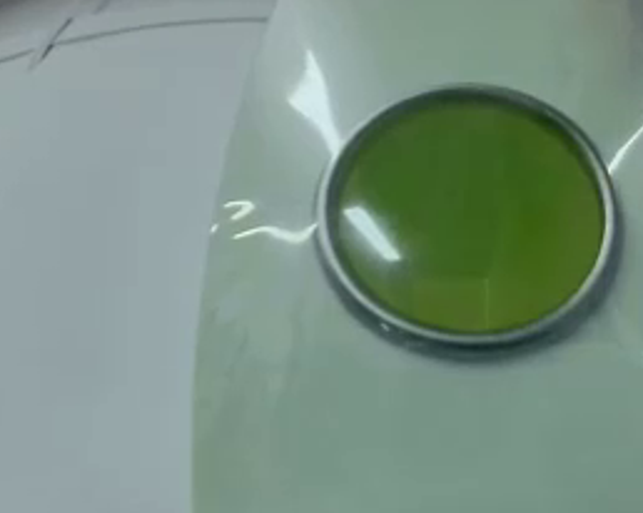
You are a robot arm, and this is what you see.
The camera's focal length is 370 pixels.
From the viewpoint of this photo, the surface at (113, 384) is 666 mm away.
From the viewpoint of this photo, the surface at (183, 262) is 754 mm away.
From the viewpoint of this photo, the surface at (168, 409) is 632 mm away.
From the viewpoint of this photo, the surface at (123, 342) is 698 mm away.
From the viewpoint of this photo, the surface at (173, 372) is 660 mm away.
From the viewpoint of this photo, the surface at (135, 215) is 822 mm away.
